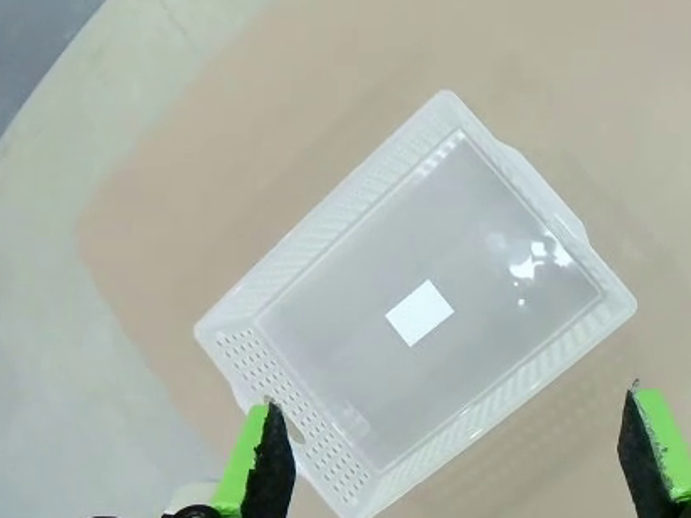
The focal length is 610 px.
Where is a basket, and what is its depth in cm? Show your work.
Pixel: (320, 221)
Edges: (315, 206), (504, 418)
Span in the image = √((504 - 315)² + (418 - 206)²) = 284 px
Real span ≈ 21.5 cm
Distance from the camera = focal length × real span / span in the image = 610 × 21.5 / 284 = 46.2 cm
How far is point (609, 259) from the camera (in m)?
0.489
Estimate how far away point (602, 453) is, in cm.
49.4
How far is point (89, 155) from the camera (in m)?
1.573
